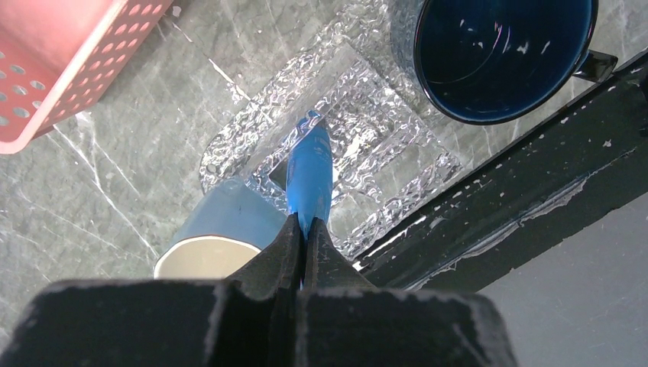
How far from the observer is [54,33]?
0.792 feet

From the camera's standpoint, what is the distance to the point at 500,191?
0.302 meters

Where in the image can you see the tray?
(367, 122)

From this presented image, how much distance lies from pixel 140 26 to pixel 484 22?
231 mm

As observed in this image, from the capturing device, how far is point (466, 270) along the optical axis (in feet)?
1.111

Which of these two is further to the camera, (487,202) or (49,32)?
(487,202)

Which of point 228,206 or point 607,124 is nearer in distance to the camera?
point 228,206

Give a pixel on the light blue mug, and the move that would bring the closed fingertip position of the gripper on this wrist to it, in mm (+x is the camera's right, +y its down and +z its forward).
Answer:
(221,222), offset (-54, 4, 48)

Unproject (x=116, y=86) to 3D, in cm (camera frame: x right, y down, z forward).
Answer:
(-16.5, -7.9, 26.1)

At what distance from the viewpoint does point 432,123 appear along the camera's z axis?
27.3 centimetres

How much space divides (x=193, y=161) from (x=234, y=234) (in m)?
0.128

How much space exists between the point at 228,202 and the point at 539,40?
0.214 metres

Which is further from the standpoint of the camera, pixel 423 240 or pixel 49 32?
pixel 423 240

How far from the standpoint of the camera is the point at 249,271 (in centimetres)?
8.6

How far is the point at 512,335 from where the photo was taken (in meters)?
0.386

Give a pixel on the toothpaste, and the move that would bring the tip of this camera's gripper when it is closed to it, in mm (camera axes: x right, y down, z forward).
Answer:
(309,172), offset (-1, -24, 28)

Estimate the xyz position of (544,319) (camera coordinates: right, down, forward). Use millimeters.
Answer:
(254, 154, 375)

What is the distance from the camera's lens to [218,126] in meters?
0.276

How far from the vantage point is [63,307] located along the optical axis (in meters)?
0.033

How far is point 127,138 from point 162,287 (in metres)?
0.293
